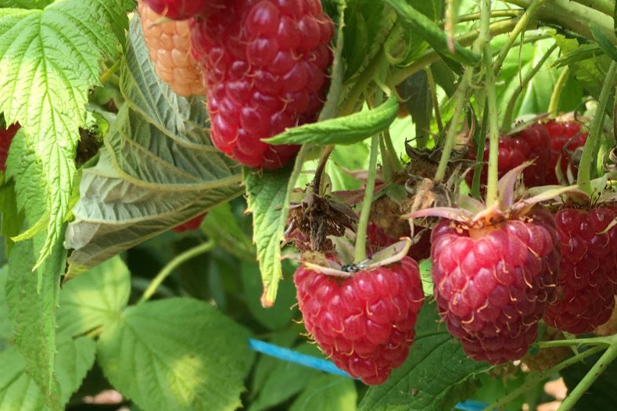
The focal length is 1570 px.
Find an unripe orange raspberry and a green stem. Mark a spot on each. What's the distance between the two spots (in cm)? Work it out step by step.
Unripe orange raspberry: pixel (171, 52), depth ≈ 21.0 cm
Green stem: pixel (567, 409), depth ≈ 24.8 cm
Gap across the image ≈ 7.4 cm
Depth gap = 24.8 - 21.0 = 3.8 cm
Distance = √(gap across the image² + depth gap²) = √(7.4² + 3.8²) = 8.3 cm
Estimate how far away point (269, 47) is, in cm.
18.8
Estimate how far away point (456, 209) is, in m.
0.208
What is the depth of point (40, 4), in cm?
22.4
